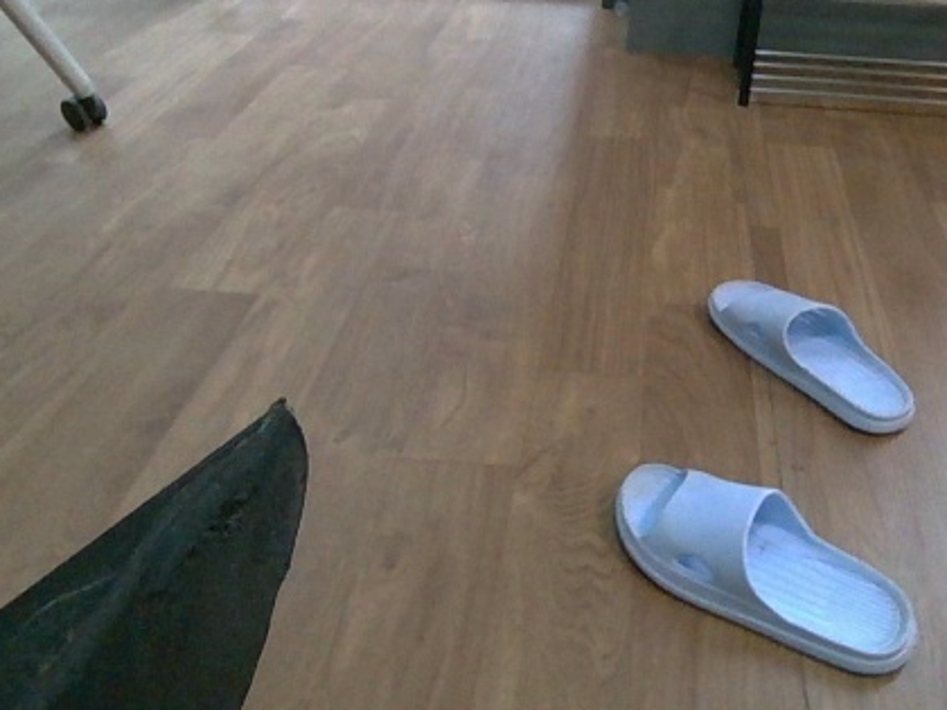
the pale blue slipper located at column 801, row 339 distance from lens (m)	0.873
